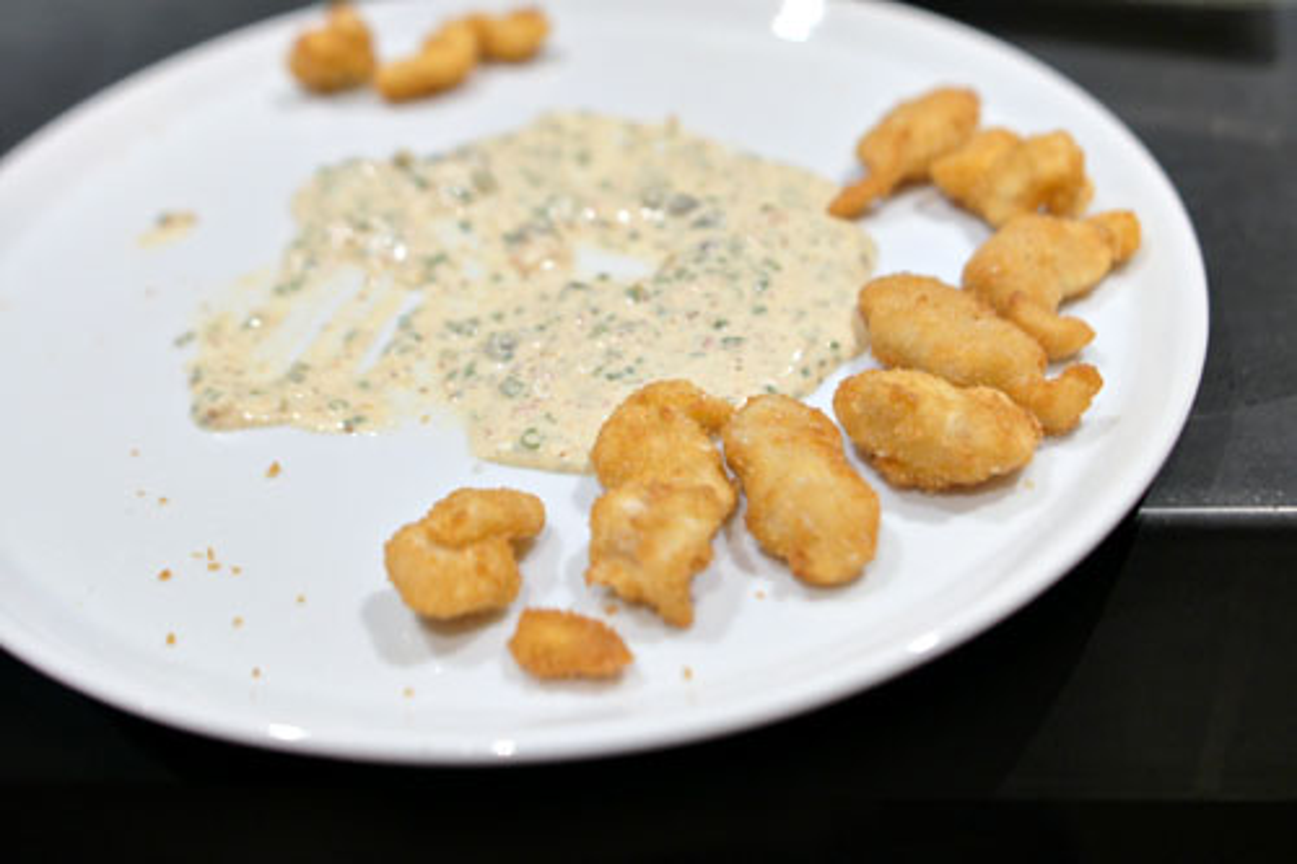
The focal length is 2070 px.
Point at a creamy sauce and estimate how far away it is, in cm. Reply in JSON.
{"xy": [538, 286], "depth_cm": 48.8}
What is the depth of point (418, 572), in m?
0.39
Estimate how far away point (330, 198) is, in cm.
52.8
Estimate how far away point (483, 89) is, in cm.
57.4
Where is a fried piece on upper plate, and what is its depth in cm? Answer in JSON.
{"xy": [971, 346], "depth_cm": 43.0}
